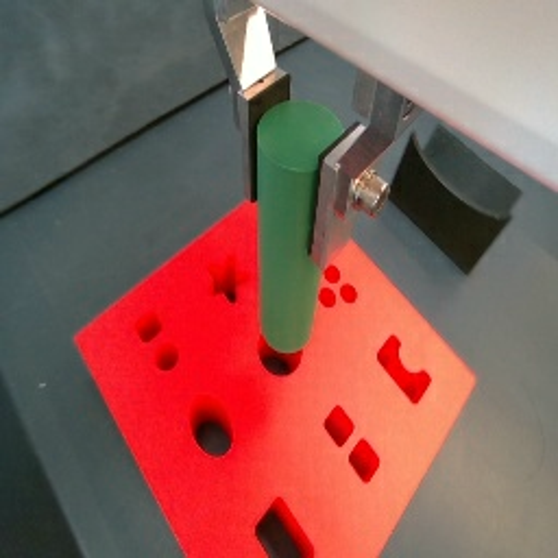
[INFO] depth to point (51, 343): 301mm
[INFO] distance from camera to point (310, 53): 539mm
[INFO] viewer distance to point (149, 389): 245mm
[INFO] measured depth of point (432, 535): 268mm
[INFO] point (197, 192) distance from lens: 392mm
